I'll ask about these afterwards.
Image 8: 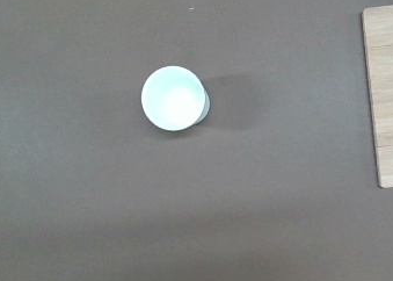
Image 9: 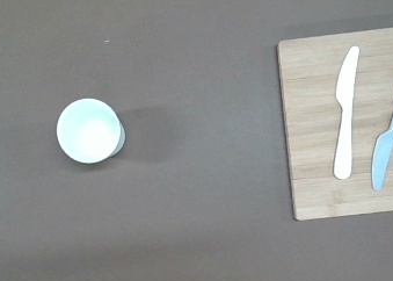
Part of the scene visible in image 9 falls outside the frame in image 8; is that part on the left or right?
Right
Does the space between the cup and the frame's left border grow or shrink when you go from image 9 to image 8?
Grow
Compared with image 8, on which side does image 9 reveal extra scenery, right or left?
Right
